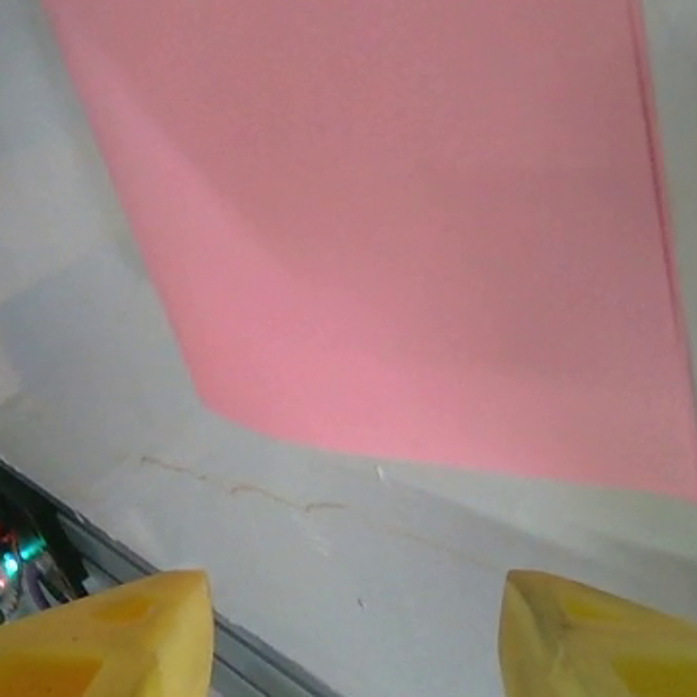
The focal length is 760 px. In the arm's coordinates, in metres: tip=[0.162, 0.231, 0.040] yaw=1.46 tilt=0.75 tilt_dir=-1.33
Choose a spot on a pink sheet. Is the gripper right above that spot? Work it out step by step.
Pink sheet: pixel (361, 84)
Going straight down, the gripper lands at: (499, 459)
Offset right in the image ≈ -0.026 m
Offset up in the image ≈ 0.050 m
Image right, in the arm's axes = (cos(yaw), sin(yaw)) = (cos(1.46), sin(1.46)) = (0.111, 0.994)
Image up, in the arm's axes = (-sin(yaw), cos(yaw)) = (-0.994, 0.111)
Move = offset right * image right + offset up * image up = -0.026 * (0.111, 0.994) + 0.050 * (-0.994, 0.111) = (-0.053, -0.020) m
Goal = tip + move = (0.162, 0.231) + (-0.053, -0.020) = (0.109, 0.211) m
Length of the move = sqrt((-0.053)^2 + (-0.020)^2) = 0.057 m
Lined up (within 0.02 m)? 0.057 >= 0.02, so no
